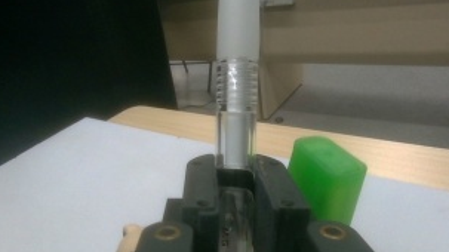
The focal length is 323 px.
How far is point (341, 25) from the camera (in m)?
1.297
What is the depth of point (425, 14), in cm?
115.4
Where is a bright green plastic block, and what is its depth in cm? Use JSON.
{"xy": [326, 178], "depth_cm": 9.2}
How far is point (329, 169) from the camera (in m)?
0.091
